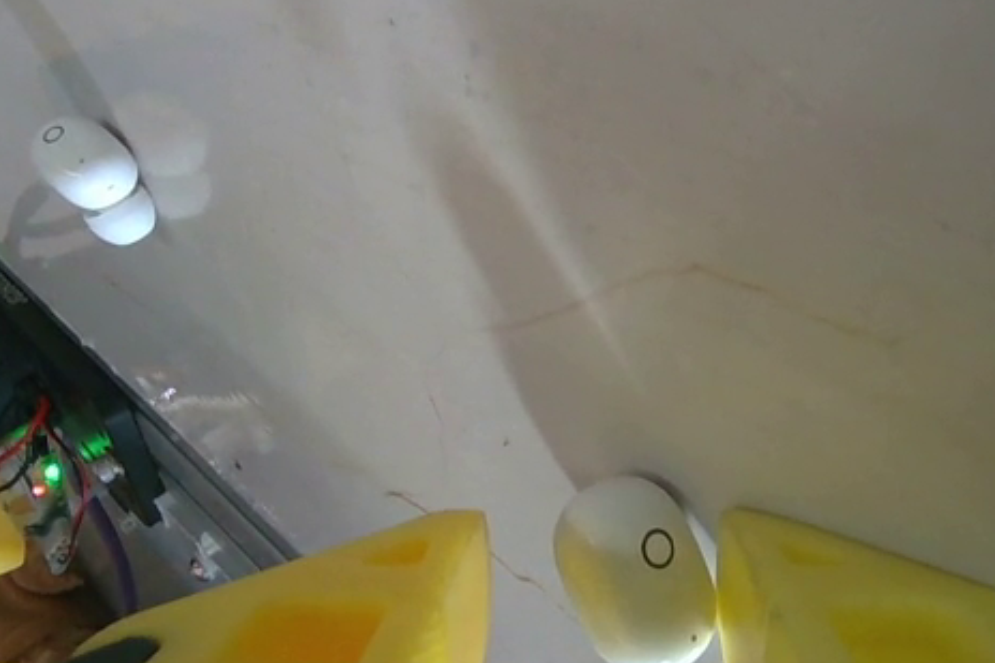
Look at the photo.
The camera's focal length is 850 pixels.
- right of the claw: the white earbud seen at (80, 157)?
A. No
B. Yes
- A
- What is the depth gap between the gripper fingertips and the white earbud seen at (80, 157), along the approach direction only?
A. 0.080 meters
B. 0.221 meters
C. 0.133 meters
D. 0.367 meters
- A
